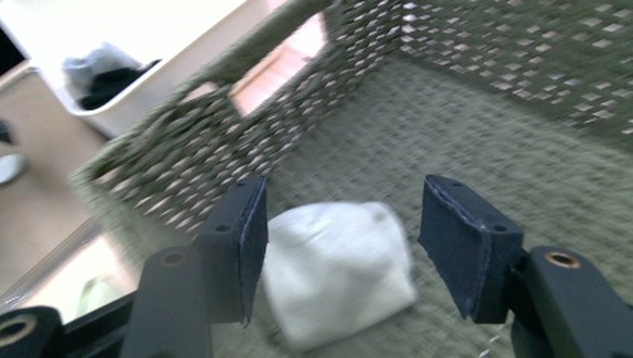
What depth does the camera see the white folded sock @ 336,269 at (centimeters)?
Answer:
18.7 cm
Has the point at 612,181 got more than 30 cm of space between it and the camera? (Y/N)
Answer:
N
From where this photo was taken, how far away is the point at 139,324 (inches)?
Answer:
2.1 in
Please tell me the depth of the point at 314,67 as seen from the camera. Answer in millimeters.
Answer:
226 mm
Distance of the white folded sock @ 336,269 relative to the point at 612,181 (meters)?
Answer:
0.190 m
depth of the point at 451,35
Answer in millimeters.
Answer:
254 mm
